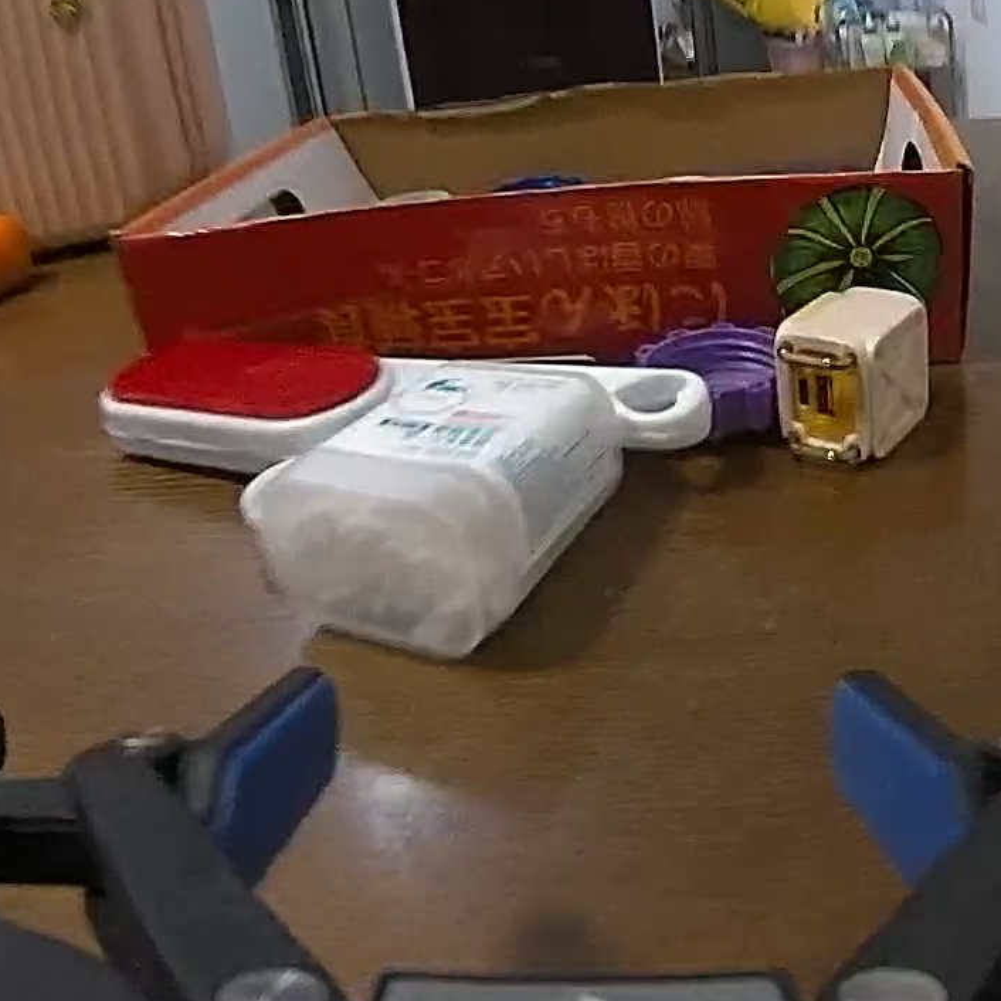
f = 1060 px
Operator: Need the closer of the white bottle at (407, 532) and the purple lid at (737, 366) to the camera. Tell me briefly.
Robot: The white bottle, by the look of it.
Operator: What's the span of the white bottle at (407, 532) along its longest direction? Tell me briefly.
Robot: 3.9 in end to end.
